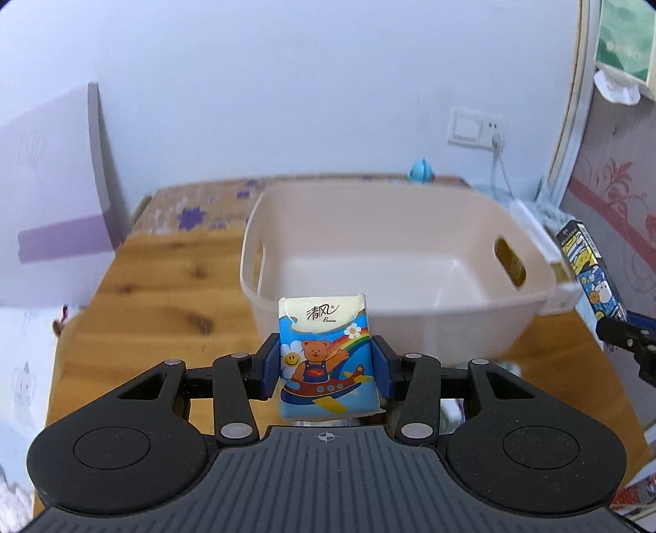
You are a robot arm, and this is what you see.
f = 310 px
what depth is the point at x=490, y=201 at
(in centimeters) Depth: 34.9 cm.
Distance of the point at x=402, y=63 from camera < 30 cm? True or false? false
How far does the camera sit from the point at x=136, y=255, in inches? Looks like 16.9 in.
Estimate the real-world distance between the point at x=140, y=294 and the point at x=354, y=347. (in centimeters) It comes to 35.5 cm.
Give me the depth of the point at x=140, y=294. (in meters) Close to 0.366 m.
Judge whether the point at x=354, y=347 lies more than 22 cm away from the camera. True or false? false
